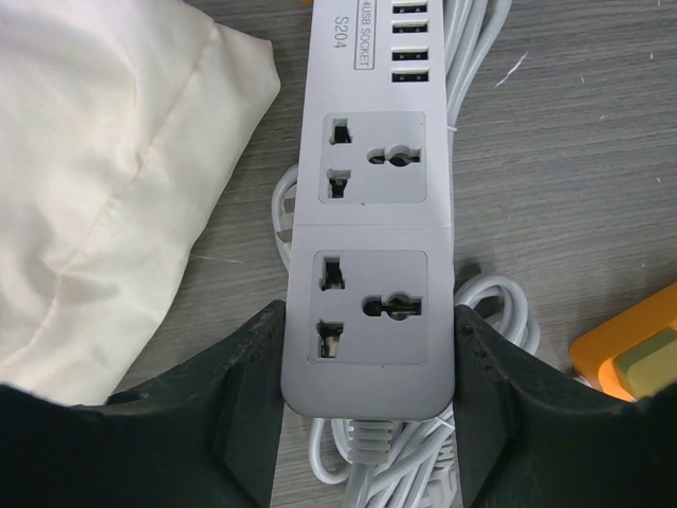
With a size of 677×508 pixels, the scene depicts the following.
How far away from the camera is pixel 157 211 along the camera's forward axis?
20.5 centimetres

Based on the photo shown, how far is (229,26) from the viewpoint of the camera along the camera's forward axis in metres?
0.23

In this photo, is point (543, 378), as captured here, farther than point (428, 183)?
No

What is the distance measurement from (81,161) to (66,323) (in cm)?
7.2

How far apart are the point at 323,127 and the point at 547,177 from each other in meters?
0.16

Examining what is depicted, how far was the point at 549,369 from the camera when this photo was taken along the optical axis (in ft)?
0.29

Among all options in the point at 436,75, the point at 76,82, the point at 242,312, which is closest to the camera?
the point at 436,75

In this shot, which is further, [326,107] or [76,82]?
[76,82]

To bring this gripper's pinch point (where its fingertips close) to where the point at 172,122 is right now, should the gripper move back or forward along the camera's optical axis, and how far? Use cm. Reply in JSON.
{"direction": "forward", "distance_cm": 4.7}

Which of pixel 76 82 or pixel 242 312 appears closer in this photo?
pixel 76 82

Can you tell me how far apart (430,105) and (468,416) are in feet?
0.31

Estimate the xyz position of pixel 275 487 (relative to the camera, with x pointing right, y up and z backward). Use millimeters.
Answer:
(-39, -145, -286)

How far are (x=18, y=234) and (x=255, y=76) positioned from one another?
11.6 centimetres

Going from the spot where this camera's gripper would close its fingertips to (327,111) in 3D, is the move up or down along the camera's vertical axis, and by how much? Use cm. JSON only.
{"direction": "up", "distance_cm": 6.5}

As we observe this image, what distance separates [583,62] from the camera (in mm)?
242

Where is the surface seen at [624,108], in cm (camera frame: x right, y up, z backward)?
(16.4, 8.3, -24.9)

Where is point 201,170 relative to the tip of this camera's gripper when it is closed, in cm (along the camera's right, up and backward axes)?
(-6.9, 5.5, -5.8)

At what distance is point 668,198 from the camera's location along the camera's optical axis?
0.26 meters

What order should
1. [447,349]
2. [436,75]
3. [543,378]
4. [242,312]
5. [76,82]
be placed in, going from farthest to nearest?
[242,312] → [76,82] → [436,75] → [447,349] → [543,378]

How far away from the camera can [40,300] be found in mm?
198

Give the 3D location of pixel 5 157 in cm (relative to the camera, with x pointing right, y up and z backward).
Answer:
(-12.4, 3.6, -18.0)

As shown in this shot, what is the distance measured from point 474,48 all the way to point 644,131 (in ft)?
0.43

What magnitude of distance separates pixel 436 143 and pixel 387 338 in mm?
63

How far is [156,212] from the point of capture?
0.20 m

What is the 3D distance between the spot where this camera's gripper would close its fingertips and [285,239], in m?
0.10

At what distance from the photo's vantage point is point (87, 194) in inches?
7.62

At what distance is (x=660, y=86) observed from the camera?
9.73 inches
